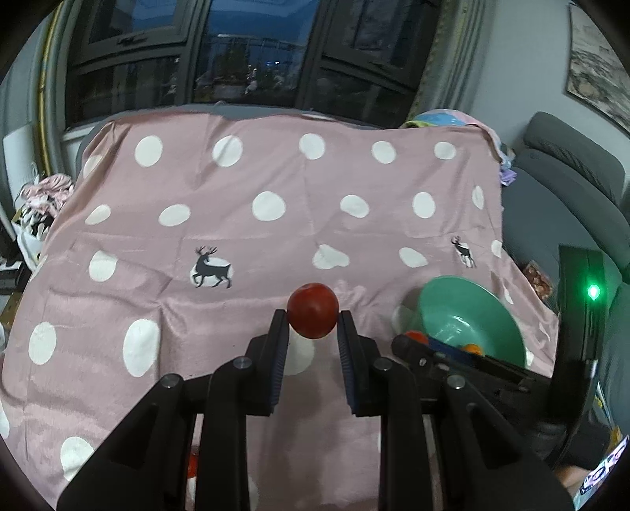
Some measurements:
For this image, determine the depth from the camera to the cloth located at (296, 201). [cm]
Around 49.1 cm

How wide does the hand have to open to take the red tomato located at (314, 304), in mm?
Around 25 mm

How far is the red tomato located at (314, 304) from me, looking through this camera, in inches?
Around 4.5 in

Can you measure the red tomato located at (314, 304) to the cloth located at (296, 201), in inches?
Around 15.9 in

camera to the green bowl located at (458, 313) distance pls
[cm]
Around 35.3 cm

